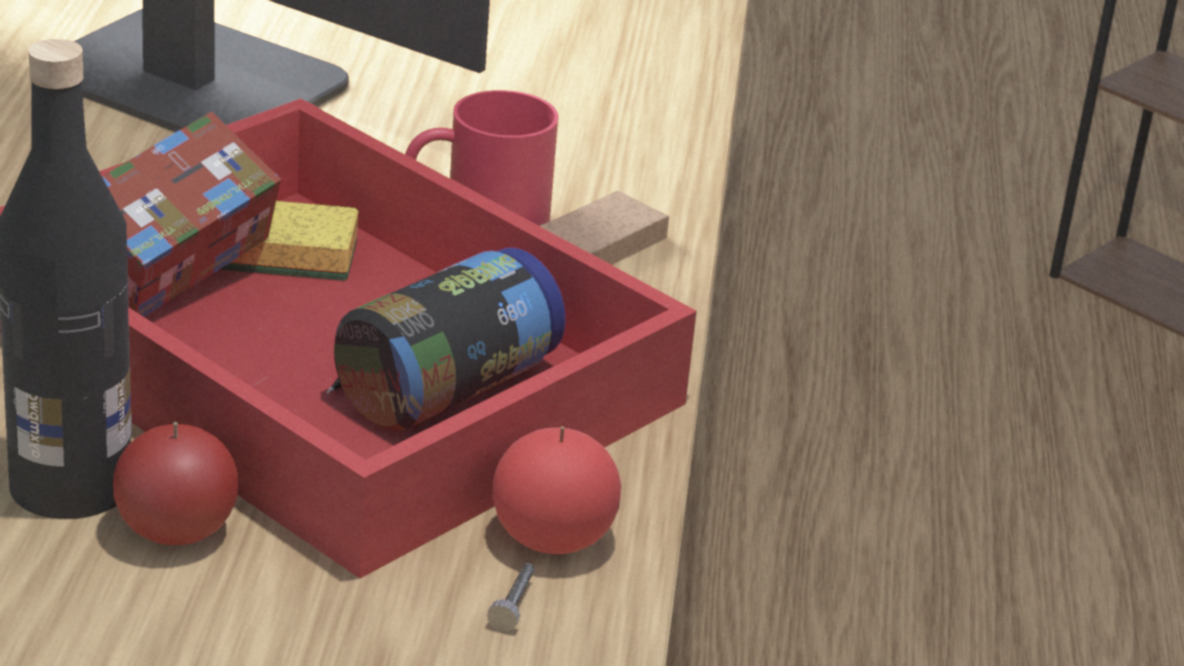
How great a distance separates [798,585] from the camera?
277.1 cm

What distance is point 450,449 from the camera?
5.033 feet

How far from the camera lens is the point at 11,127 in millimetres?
1981

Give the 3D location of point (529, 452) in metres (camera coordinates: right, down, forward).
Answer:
(-0.038, 0.073, 1.528)

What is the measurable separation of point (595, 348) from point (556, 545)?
0.16m

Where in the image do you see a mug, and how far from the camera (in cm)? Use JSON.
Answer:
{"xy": [502, 149], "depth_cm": 183.8}

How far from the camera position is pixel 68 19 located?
84.90 inches

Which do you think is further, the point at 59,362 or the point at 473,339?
the point at 473,339

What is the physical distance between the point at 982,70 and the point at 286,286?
234.7 centimetres

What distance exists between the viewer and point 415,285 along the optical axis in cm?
165.5

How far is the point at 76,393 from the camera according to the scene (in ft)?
4.93

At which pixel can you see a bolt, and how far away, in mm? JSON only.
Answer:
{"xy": [507, 608], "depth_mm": 1478}

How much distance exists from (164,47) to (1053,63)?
2.26 m

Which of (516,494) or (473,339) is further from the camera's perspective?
(473,339)

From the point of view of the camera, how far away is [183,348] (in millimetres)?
1586

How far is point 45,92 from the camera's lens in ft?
4.67

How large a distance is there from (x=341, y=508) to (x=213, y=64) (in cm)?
65.0

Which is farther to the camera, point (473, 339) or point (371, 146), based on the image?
point (371, 146)

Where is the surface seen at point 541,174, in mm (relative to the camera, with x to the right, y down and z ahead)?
(-37, -118, 1864)
